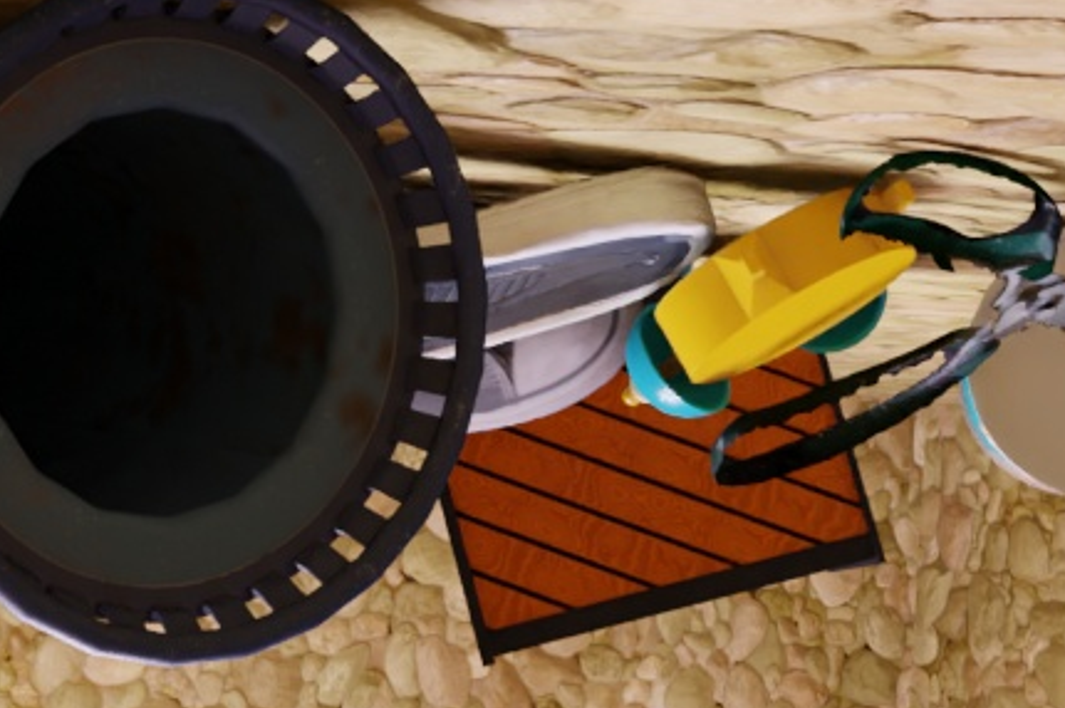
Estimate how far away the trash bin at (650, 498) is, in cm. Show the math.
Opposite edges: (454, 559), (855, 458)
Real size ≈ 18.5 cm
Size in pixels = √((855 - 454)² + (559 - 458)²) = 414 px
Focal length ≈ 2270 px
Distance from the camera = focal length · real size / size in pixels = 2270 · 18.5 / 414 = 101.4 cm
